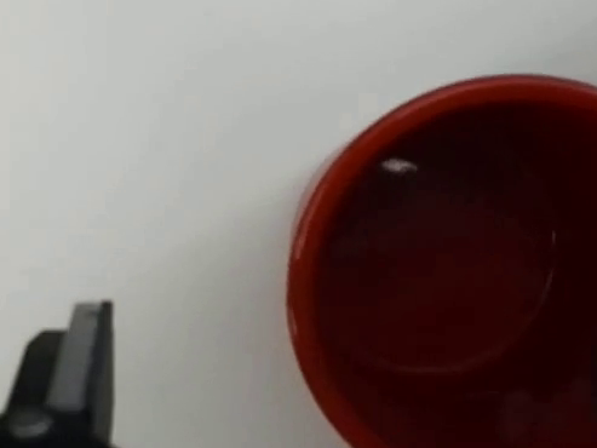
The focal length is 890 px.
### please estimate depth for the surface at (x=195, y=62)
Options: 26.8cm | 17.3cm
26.8cm

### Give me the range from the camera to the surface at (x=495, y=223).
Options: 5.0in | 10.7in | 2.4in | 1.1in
10.7in

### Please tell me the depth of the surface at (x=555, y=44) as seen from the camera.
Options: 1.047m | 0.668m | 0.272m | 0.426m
0.272m

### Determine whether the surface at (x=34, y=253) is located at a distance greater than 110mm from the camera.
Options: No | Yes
Yes

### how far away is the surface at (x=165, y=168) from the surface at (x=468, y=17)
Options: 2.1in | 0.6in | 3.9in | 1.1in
3.9in

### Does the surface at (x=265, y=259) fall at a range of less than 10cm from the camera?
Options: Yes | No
No

